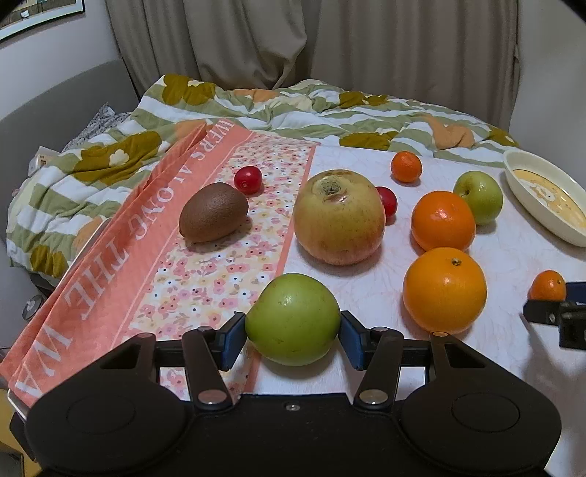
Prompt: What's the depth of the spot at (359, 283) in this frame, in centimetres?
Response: 20.0 cm

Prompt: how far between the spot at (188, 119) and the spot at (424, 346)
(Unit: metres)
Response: 1.024 m

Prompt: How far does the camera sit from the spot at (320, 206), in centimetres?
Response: 18.2 cm

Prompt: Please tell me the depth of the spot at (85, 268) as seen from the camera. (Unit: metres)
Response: 0.180 m

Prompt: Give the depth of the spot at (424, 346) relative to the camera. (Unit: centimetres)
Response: 9.5 cm

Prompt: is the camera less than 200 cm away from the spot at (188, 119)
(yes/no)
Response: Yes

